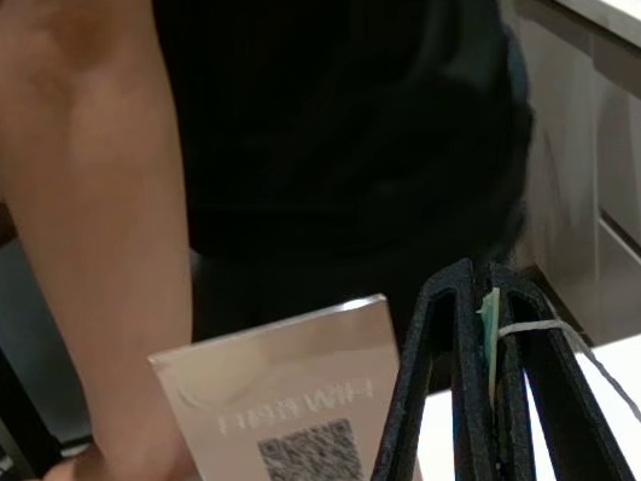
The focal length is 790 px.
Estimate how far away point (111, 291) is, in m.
0.396
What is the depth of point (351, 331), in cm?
34.3
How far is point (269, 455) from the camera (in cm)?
37.4
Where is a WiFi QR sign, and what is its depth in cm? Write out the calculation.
Position in the image: (310, 456)
Endpoints: (269, 473), (356, 450)
Size in pixels = √((356 - 269)² + (473 - 450)²) = 90 px
Actual size ≈ 4.3 cm
Depth = focal length · actual size / size in pixels = 790 · 4.3 / 90 = 37.7 cm
